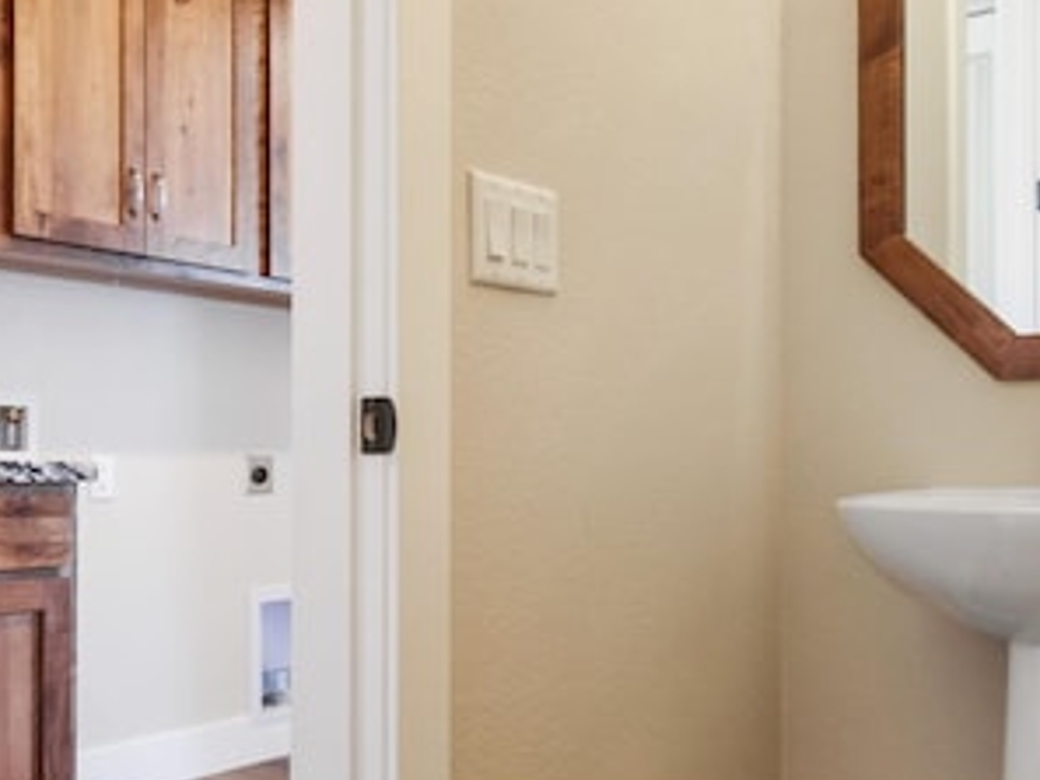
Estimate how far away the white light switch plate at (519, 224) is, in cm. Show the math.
Edges: (511, 177), (511, 290)
Physical size ≈ 12.2 cm
Size in pixels = 290 − 177 = 113 px
Focal length ≈ 1210 px
Depth = focal length × physical size / size in pixels = 1210 × 12.2 / 113 = 130.6 cm
